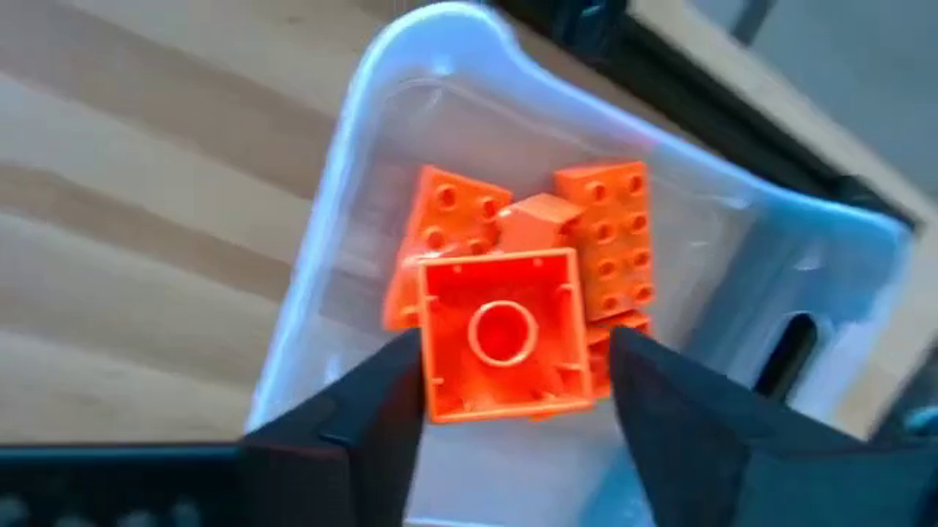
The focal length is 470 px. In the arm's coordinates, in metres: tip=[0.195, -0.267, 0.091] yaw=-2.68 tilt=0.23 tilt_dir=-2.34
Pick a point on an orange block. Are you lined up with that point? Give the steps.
Orange block: pixel (458, 205)
Where the gripper would land: (524, 344)
Offset right in the image ≈ -0.002 m
Offset up in the image ≈ 0.020 m
Image right, in the arm's axes = (cos(yaw), sin(yaw)) = (cos(-2.68), sin(-2.68)) = (-0.895, -0.445)
Image up, in the arm's axes = (-sin(yaw), cos(yaw)) = (0.445, -0.895)
Move = offset right × image right + offset up × image up = -0.002 × (-0.895, -0.445) + 0.020 × (0.445, -0.895) = (0.011, -0.017) m
Goal = tip + move = (0.195, -0.267) + (0.011, -0.017) = (0.206, -0.284) m
Distance to move = √(0.011² + (-0.017)²) = 0.02025 m
Lined up (within 0.02 m)? 0.02025 ≥ 0.02, so no
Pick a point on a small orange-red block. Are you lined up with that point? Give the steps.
Small orange-red block: pixel (607, 189)
Where the gripper would land: (524, 344)
Offset right in the image ≈ 0.056 m
Offset up in the image ≈ 0.026 m
Image right, in the arm's axes = (cos(yaw), sin(yaw)) = (cos(-2.68), sin(-2.68)) = (-0.895, -0.445)
Image up, in the arm's axes = (-sin(yaw), cos(yaw)) = (0.445, -0.895)
Move = offset right × image right + offset up × image up = 0.056 × (-0.895, -0.445) + 0.026 × (0.445, -0.895) = (-0.039, -0.048) m
Goal = tip + move = (0.195, -0.267) + (-0.039, -0.048) = (0.156, -0.315) m
Distance to move = √((-0.039)² + (-0.048)²) = 0.062 m
Lined up (within 0.02 m)? 0.062 ≥ 0.02, so no
